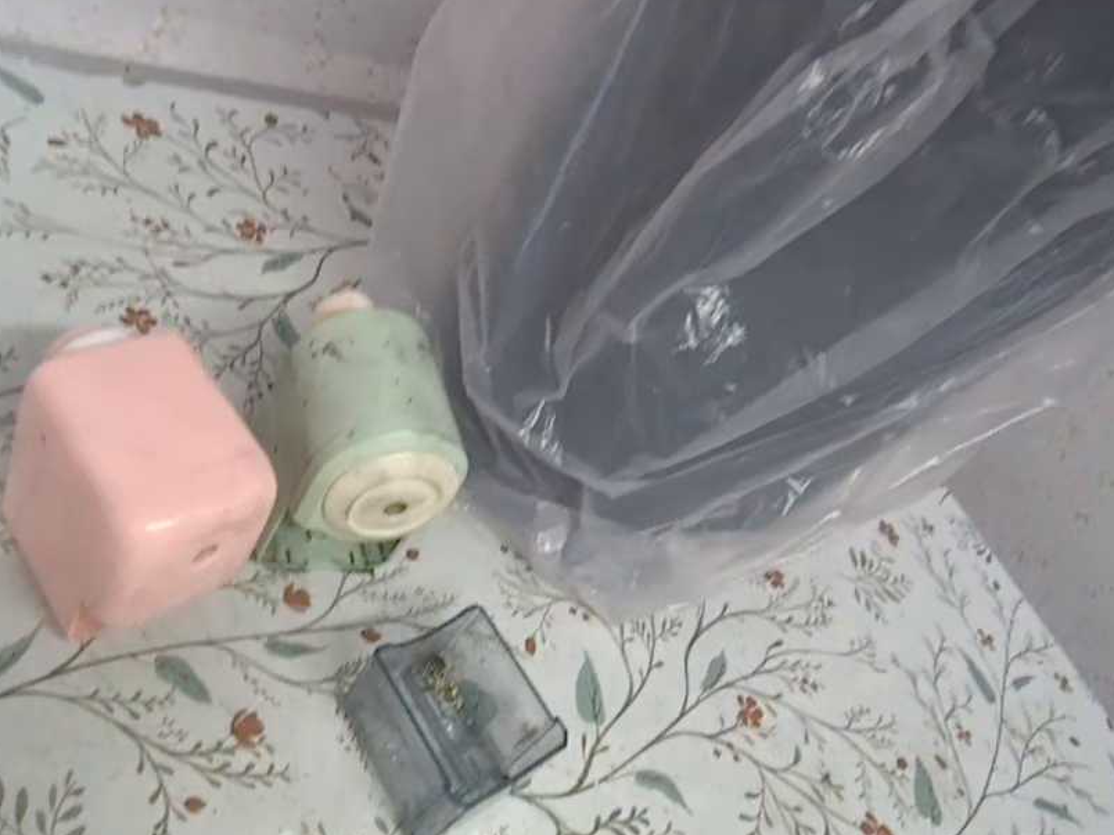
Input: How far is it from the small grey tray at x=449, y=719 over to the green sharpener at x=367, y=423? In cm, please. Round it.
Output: 11
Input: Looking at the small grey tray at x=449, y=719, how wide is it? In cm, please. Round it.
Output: 6
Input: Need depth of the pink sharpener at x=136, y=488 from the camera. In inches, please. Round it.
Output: 10
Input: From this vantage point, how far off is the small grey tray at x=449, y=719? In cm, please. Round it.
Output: 33
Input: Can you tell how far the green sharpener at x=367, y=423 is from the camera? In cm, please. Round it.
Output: 30
